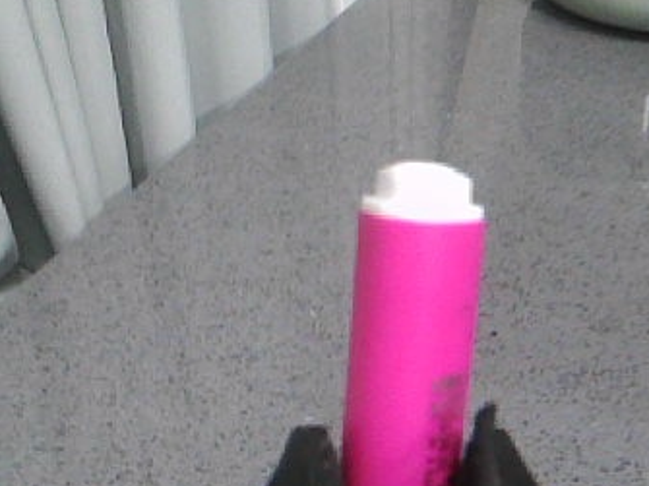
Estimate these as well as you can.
<question>Which sits further from the lens, the surface at [613, 57] or the surface at [359, 457]?</question>
<answer>The surface at [613, 57], I'd say.</answer>
<question>What is the depth value of the surface at [241, 72]? A rough figure will do.</question>
<answer>75 cm from the camera.</answer>
<question>Is the separation between the surface at [254, 461] and the camera under 70 cm?</question>
<answer>yes</answer>
<question>What's the distance from my viewpoint to the surface at [243, 312]? A rough figure will do.</question>
<answer>Depth: 52 cm.</answer>
